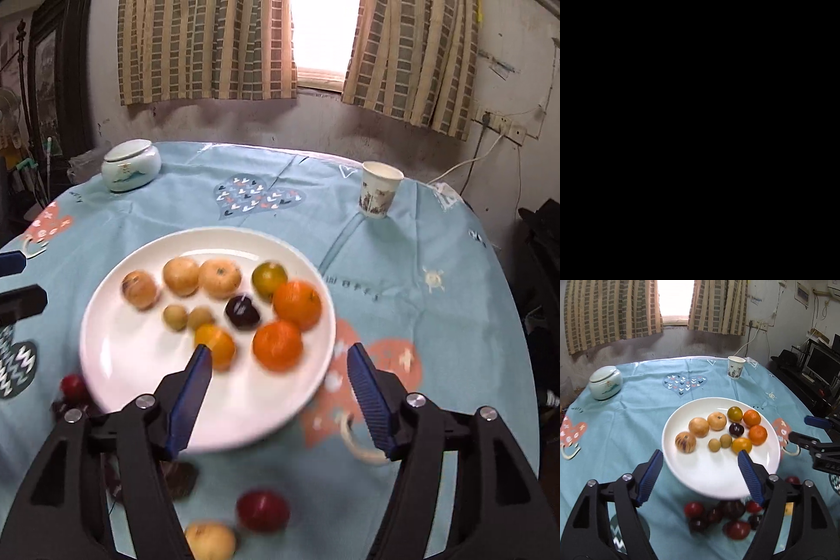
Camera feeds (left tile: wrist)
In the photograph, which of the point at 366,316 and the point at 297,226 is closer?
the point at 366,316

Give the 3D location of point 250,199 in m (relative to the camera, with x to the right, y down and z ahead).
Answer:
(-0.052, -0.139, 0.445)

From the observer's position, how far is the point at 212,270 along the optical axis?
0.270 metres

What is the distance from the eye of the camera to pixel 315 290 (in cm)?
24.5

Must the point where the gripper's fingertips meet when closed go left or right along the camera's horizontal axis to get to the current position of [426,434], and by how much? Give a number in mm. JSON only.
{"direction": "right", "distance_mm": 39}

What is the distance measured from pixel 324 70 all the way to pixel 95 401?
3.786ft

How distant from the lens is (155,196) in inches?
17.68

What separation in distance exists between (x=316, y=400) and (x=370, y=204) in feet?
1.074

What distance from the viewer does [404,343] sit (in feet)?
0.829

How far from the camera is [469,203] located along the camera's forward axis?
89.1 centimetres

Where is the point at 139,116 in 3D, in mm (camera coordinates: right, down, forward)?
(-743, -861, 1057)

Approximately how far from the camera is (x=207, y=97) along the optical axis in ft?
2.756

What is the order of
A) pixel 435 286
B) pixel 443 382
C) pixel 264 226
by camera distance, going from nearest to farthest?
pixel 443 382 → pixel 435 286 → pixel 264 226

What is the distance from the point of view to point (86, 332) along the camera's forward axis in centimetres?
21.1

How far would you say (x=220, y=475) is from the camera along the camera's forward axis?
0.166m

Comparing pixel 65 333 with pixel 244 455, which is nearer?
pixel 244 455

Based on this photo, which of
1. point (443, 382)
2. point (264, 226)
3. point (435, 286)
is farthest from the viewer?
point (264, 226)

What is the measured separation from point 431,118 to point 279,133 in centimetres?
61.5

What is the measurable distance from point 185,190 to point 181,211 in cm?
7.2

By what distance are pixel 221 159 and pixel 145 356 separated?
19.23 inches

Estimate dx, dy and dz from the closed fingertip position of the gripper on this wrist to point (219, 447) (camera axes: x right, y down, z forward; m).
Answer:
(-0.045, 0.081, 0.028)

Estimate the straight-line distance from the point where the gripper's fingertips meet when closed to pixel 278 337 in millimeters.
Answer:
86

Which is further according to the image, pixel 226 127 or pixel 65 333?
pixel 226 127

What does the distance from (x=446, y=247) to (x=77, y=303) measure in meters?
0.541

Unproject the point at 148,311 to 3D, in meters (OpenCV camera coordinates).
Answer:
(-0.145, 0.034, 0.266)

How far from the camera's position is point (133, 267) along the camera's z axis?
0.285 m

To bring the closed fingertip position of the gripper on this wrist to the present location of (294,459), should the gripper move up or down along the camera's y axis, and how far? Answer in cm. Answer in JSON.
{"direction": "down", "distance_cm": 10.8}
